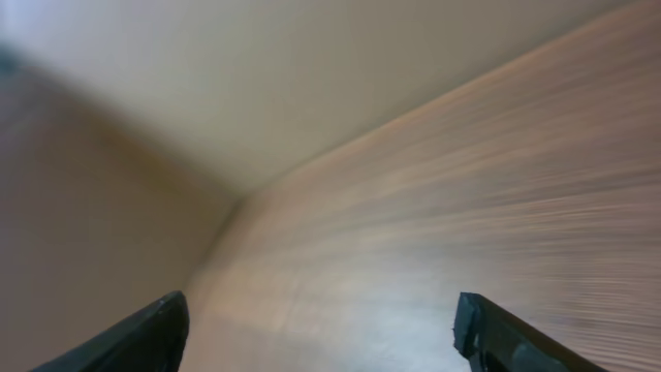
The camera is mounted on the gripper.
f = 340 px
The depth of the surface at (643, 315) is 7.1 in.
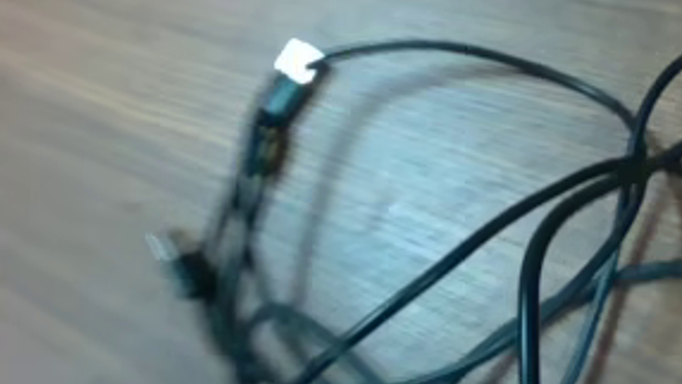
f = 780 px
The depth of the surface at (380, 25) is 11.7 in.
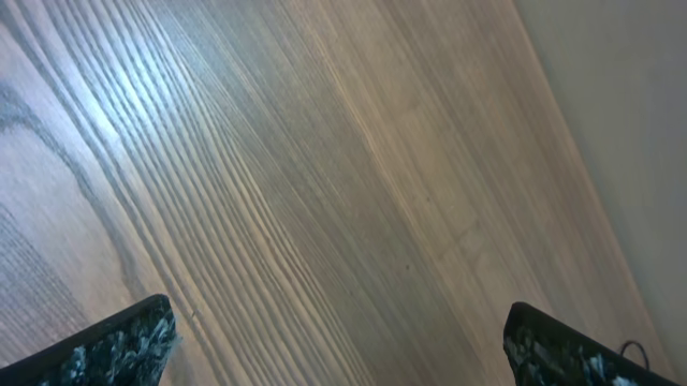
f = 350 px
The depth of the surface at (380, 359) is 13.4 in.
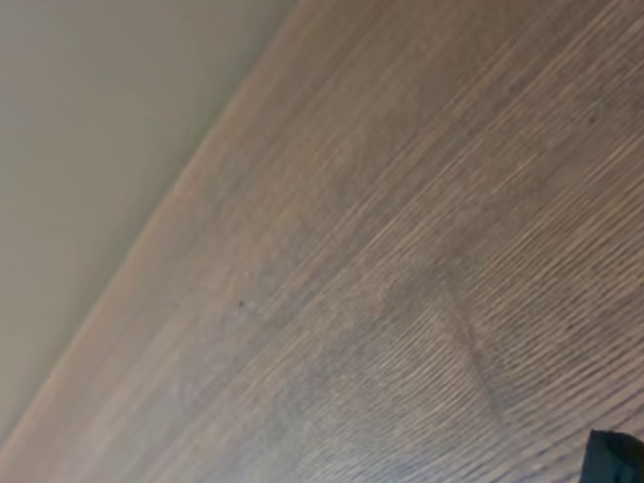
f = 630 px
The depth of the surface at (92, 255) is 22.5 in.
